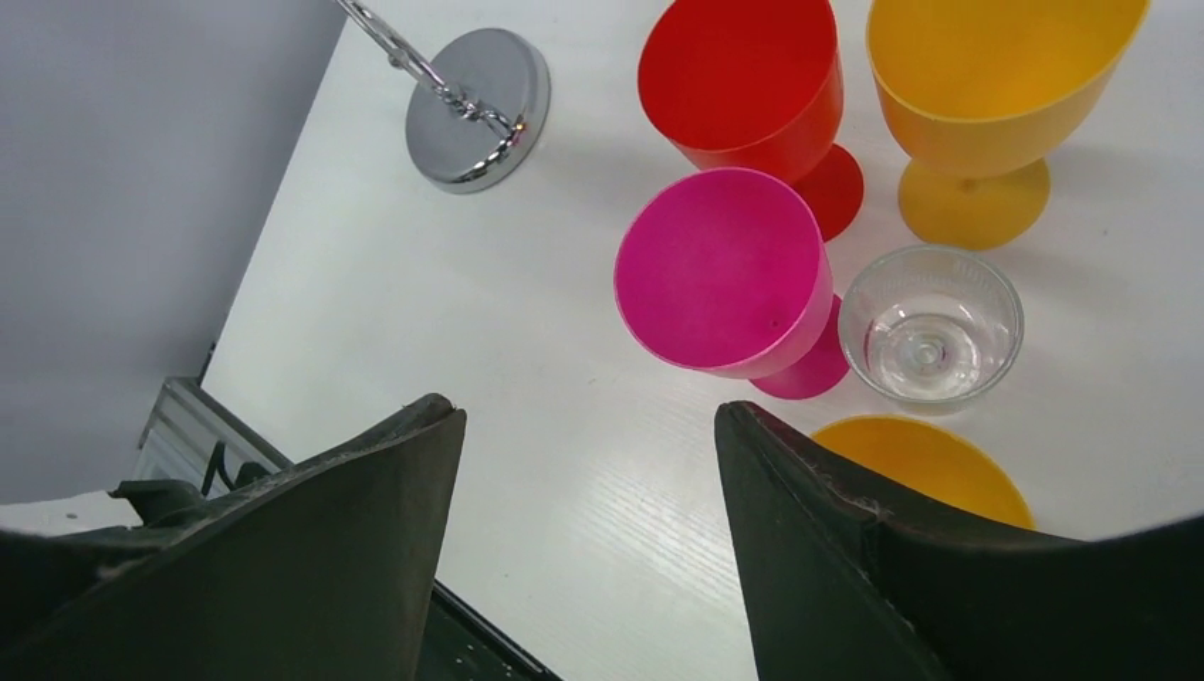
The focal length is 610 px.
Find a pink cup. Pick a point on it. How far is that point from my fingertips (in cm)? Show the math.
Where the fingertips would meet: at (587, 413), depth ≈ 14.9 cm
Pink cup: at (729, 304), depth ≈ 31.5 cm
Ahead = object depth - fingertip depth = 31.5 - 14.9 = 16.6 cm
Right of the fingertips ≈ 7.0 cm
Down from the fingertips ≈ -3.5 cm
Distance = √(ahead² + right² + down²) = √(16.6² + 7.0² + (-3.5)²) = 18.4 cm
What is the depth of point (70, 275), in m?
0.59
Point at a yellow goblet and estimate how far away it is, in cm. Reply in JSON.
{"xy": [993, 67], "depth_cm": 26.0}
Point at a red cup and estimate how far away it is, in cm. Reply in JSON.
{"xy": [741, 85], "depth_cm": 27.0}
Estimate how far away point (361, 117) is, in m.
0.62
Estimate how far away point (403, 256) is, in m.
0.56
